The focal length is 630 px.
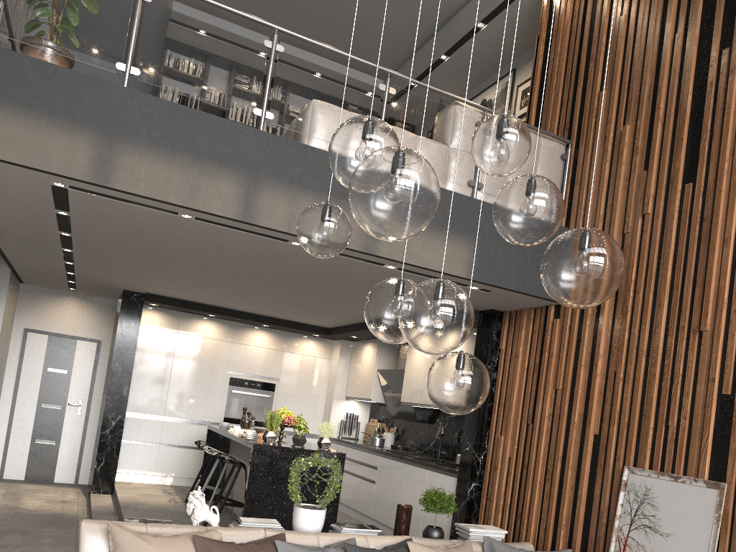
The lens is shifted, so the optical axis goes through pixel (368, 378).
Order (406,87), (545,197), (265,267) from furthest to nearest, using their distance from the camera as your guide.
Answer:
(406,87) → (265,267) → (545,197)

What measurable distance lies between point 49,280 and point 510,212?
7379 mm

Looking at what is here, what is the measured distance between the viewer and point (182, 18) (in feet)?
12.7

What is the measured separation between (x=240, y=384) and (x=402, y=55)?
4704 millimetres

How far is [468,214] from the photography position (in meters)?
4.64

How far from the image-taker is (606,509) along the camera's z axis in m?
4.31

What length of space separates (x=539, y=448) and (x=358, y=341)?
171 inches

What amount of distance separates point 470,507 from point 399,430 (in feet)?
9.08

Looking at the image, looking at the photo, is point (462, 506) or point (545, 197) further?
point (462, 506)

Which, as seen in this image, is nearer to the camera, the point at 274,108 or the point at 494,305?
the point at 274,108

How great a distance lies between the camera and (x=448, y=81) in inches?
306

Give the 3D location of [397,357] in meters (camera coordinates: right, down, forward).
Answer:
(0.40, -0.28, 8.42)

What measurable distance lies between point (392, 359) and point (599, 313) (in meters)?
3.98

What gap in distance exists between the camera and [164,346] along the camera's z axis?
8.29 metres

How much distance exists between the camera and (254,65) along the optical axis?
13.3 feet

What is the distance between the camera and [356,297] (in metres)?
6.05

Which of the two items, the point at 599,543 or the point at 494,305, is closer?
the point at 599,543

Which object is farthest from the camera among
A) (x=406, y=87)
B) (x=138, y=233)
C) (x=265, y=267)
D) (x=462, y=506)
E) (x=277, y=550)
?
(x=406, y=87)

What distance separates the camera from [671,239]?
4.13 metres

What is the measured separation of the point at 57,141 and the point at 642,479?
13.3ft

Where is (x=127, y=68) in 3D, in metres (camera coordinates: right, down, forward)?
(-1.43, -1.84, 3.73)

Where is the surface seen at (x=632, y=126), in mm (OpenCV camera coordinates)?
(1950, -1852, 4631)

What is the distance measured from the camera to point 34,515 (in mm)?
6634
